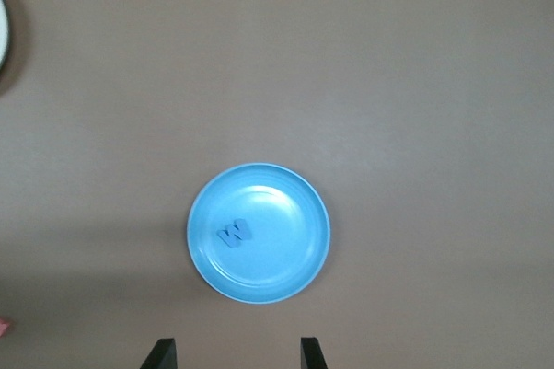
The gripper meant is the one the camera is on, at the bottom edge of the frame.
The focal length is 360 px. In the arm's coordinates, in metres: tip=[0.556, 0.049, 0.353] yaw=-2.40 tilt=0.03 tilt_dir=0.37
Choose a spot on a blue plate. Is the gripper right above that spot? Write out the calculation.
Blue plate: pixel (258, 221)
Spot straight below the gripper: (258, 238)
Gap right in the picture ≈ 0.000 m
Gap up in the picture ≈ 0.024 m
Picture right, in the arm's axes = (cos(yaw), sin(yaw)) = (cos(-2.40), sin(-2.40)) = (-0.737, -0.675)
Picture up, in the arm's axes = (-sin(yaw), cos(yaw)) = (0.675, -0.737)
Move = gap right × picture right + gap up × picture up = 0.000 × (-0.737, -0.675) + 0.024 × (0.675, -0.737) = (0.016, -0.018) m
Goal = tip + move = (0.556, 0.049) + (0.016, -0.018) = (0.572, 0.031) m
Length of the move = √(0.016² + (-0.018)²) = 0.024 m
Lined up (within 0.02 m)? 0.024 ≥ 0.02, so no
